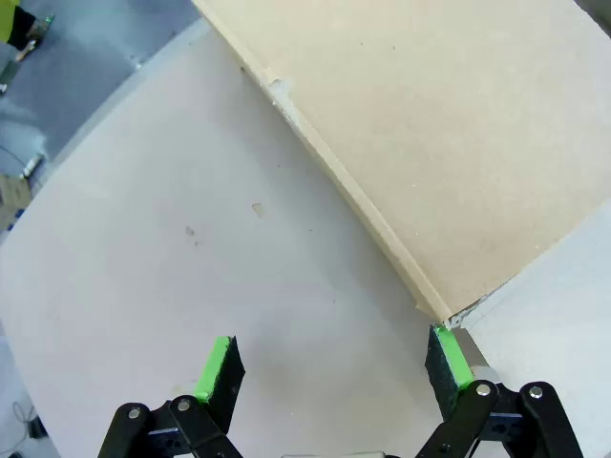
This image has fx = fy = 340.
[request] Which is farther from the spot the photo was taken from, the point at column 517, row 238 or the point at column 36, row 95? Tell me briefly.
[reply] The point at column 36, row 95, I'd say.
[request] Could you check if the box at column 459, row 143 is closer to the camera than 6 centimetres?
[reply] No
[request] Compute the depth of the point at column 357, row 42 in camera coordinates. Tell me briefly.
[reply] I'd estimate 14.6 centimetres.
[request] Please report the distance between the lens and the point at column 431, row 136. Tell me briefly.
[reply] Around 13.6 centimetres.
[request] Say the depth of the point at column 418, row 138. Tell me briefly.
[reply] Approximately 13.7 centimetres.
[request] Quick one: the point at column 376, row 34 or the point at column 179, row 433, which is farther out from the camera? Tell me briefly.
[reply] The point at column 376, row 34, it's more distant.
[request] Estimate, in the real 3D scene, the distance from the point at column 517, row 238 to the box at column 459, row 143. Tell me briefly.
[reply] It's about 4.7 centimetres.
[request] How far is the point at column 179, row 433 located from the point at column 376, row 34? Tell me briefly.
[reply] Best guess: 18.3 centimetres.
